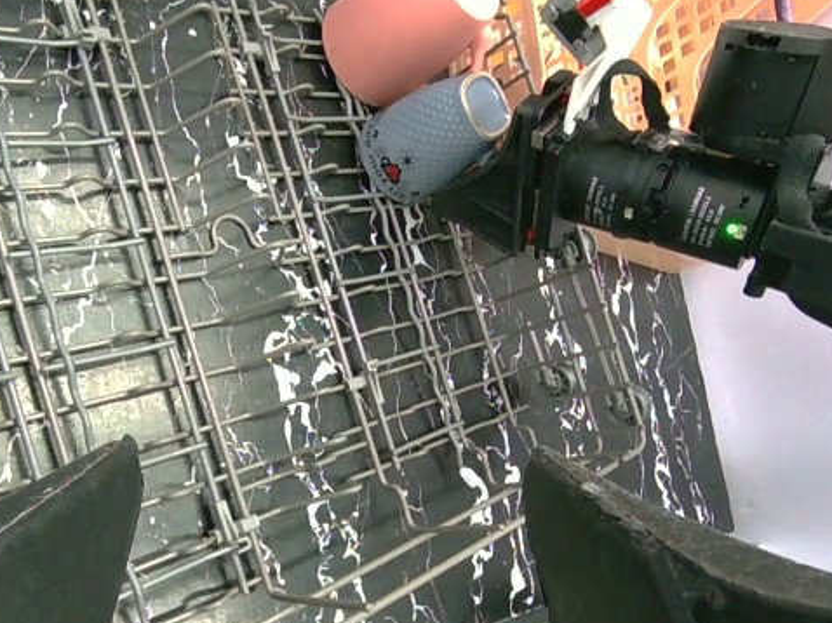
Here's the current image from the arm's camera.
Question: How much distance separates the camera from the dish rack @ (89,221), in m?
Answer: Approximately 0.368 m.

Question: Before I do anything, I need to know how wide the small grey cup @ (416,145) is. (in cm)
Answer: Close to 6.3 cm.

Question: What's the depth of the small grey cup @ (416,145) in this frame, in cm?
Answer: Looks like 45.7 cm.

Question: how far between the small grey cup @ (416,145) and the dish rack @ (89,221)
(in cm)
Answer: My estimate is 22.0 cm.

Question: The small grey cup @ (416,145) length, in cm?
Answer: I'd guess 10.4 cm.

